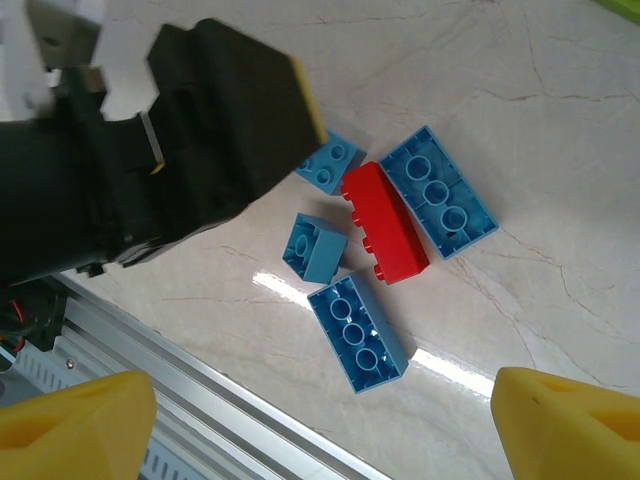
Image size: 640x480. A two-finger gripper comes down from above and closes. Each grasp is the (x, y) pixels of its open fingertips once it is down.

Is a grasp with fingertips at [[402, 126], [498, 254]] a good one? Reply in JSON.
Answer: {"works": true}

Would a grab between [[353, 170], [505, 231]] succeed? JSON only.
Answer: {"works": false, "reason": "blocked"}

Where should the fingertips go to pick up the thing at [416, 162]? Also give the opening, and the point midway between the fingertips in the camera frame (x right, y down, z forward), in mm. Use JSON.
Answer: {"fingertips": [[416, 285], [421, 124]], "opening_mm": 90, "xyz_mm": [58, -20, 220]}

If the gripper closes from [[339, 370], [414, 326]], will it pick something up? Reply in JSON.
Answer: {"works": true}

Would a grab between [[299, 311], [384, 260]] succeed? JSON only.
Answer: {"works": false, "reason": "blocked"}

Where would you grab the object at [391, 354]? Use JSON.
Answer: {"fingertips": [[289, 307], [425, 306]]}

